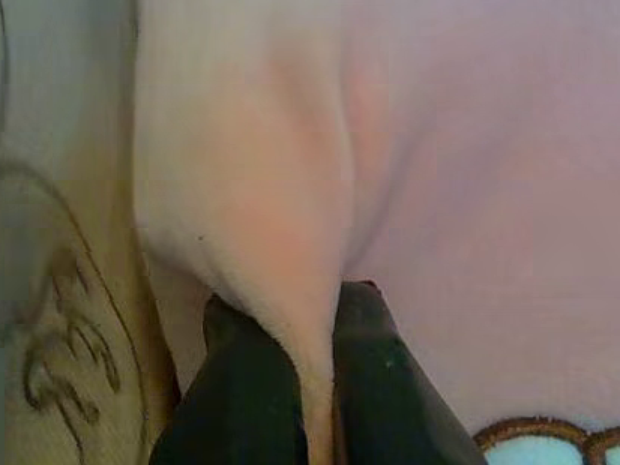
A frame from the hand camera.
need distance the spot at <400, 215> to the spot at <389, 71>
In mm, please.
about 25 millimetres
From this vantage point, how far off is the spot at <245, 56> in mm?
about 102 millimetres
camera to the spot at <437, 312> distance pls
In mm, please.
about 104 millimetres
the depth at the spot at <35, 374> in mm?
about 97 millimetres
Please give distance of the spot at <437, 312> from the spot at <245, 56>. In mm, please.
about 54 millimetres
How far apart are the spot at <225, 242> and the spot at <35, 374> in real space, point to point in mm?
about 42 millimetres
